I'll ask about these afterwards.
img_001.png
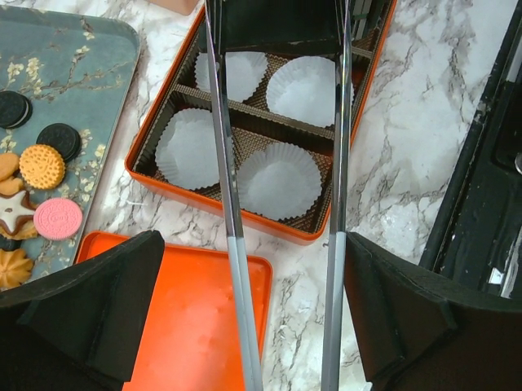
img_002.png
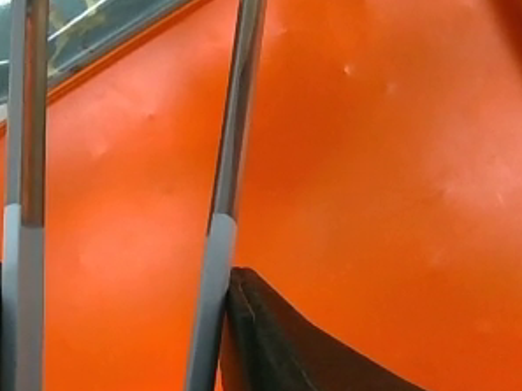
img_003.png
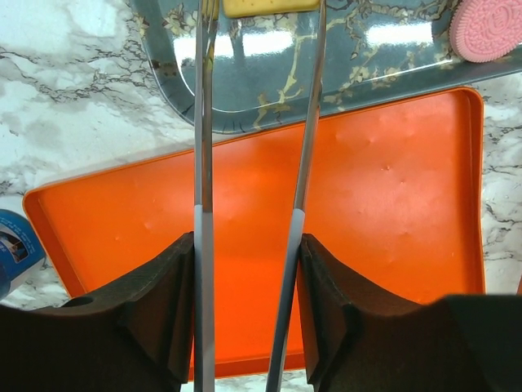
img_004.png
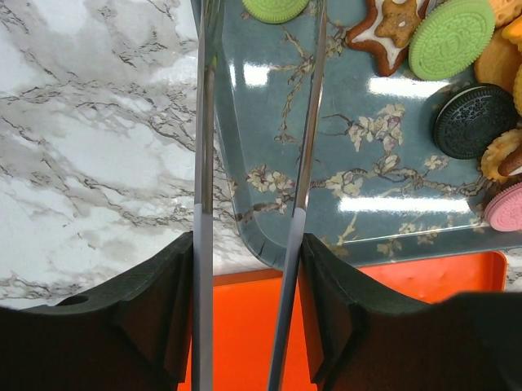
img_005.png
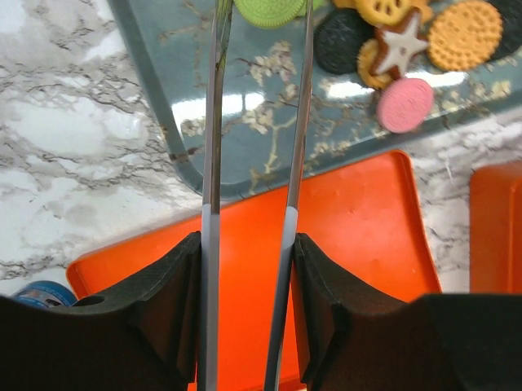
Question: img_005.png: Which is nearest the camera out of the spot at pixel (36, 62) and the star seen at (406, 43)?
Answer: the star seen at (406, 43)

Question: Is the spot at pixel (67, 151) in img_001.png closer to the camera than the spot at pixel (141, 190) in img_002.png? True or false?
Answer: false

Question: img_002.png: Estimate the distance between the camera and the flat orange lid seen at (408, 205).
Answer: 9.6 inches

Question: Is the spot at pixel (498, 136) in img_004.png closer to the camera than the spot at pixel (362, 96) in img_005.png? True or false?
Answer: true

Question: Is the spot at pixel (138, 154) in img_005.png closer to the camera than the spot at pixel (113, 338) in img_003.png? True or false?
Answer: false

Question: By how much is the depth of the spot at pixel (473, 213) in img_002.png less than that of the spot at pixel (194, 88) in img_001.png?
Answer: 4.7 inches

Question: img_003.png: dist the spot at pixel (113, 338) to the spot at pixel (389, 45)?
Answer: 8.0 inches

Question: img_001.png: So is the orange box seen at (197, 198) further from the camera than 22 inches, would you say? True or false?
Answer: false

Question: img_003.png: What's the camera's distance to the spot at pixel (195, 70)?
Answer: 8.0 inches

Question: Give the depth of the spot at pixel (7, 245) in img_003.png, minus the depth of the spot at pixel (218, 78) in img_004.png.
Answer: 1.2 inches

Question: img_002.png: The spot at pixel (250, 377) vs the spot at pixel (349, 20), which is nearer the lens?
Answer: the spot at pixel (250, 377)

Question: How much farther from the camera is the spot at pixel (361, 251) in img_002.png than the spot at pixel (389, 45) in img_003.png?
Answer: 2.4 inches

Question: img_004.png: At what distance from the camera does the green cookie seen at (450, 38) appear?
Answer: 6.7 inches

